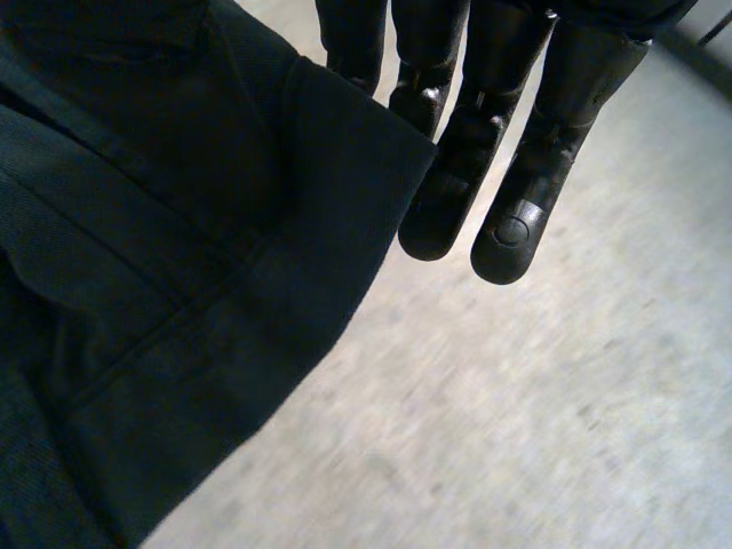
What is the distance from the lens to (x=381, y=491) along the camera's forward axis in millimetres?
560

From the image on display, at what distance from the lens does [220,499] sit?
1.725ft

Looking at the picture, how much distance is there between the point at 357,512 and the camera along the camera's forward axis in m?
0.55

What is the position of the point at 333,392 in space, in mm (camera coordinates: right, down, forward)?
(-37, 160, 592)

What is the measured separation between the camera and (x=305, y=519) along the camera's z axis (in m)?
0.53

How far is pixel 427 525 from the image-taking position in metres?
0.56

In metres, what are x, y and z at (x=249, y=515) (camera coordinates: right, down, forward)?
(-0.131, 0.287, 0.524)

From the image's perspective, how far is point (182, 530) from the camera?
19.91 inches

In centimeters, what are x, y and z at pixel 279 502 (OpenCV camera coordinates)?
(-9.8, 27.6, 53.4)

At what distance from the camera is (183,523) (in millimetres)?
508

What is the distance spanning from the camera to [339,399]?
58.9 cm

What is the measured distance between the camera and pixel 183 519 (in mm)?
510
